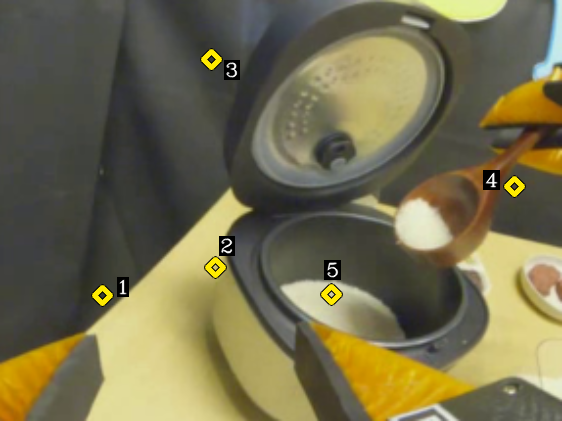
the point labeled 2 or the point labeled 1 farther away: The point labeled 1.
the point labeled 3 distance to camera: 79.4 centimetres.
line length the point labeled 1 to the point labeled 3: 78.1 centimetres.
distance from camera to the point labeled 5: 45.5 centimetres.
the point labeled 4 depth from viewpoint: 82.0 centimetres.
